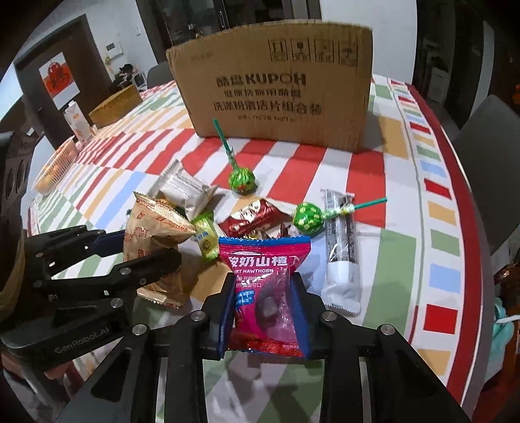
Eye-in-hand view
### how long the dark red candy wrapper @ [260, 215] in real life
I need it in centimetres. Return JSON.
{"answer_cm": 4.5}

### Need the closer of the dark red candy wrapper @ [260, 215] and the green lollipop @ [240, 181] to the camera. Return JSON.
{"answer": "dark red candy wrapper"}

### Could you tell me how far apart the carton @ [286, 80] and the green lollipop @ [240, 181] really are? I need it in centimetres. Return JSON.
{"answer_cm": 11.3}

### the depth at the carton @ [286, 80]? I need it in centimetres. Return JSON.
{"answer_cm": 15.9}

